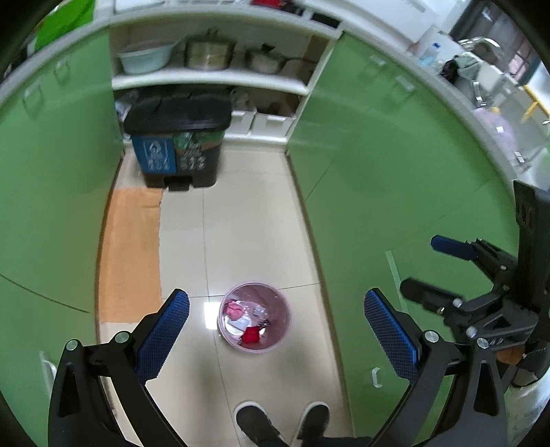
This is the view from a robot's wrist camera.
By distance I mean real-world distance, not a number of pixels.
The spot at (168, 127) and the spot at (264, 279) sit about 0.672m from each other.
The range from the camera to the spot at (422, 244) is 0.405m.
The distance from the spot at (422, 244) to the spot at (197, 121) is 0.757m.
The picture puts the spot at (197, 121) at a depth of 0.610m.
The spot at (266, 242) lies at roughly 0.906m from the camera.
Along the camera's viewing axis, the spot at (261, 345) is 0.606m out.
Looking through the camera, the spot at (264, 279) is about 0.828m away.
